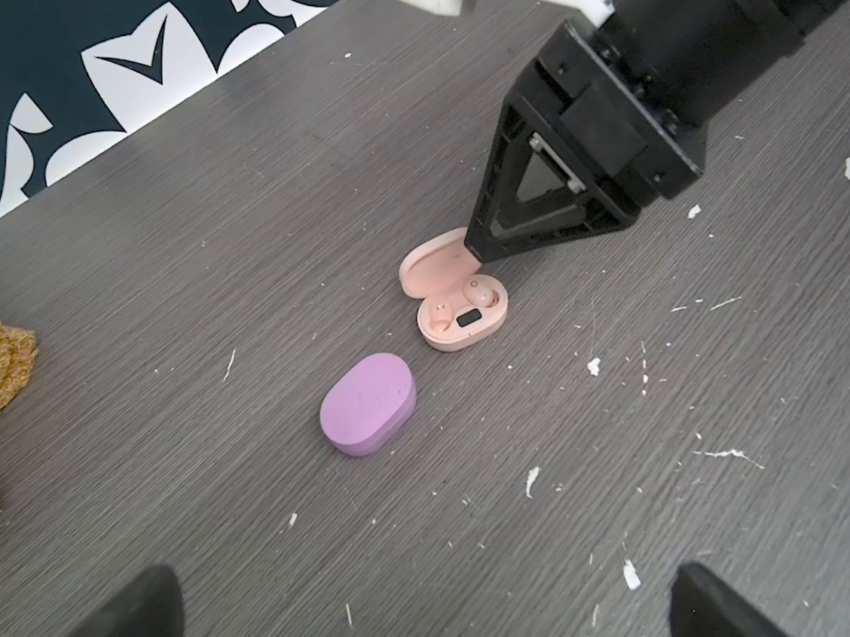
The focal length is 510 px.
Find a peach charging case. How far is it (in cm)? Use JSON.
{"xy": [443, 280], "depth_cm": 32.1}
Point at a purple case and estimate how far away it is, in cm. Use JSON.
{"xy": [368, 406], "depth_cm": 28.7}
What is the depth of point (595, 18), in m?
0.17
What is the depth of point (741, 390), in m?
0.28
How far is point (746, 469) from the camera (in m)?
0.26
